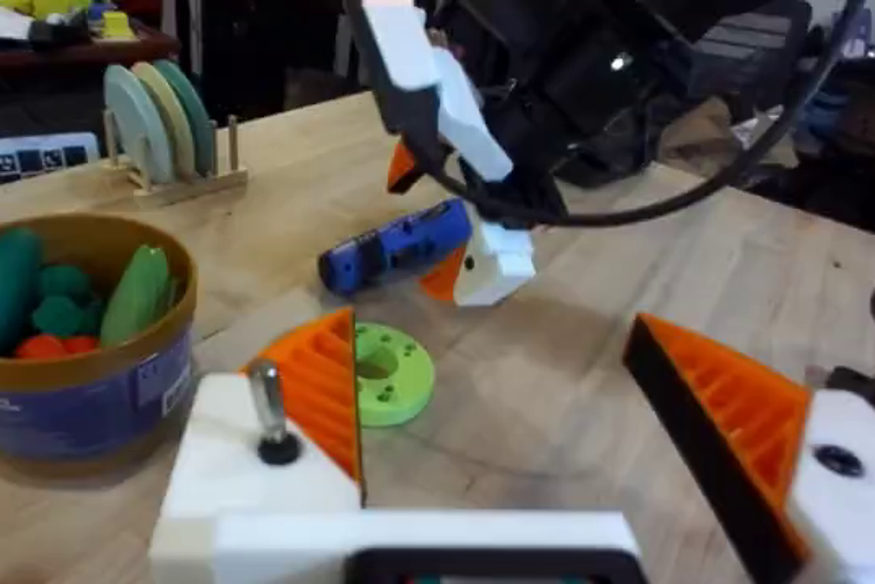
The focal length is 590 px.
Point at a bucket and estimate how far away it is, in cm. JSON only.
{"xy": [65, 415], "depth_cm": 28.3}
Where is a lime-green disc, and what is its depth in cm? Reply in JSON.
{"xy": [391, 359], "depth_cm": 41.8}
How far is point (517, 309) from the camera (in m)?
0.52
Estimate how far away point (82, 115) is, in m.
1.66
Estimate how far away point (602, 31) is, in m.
0.33
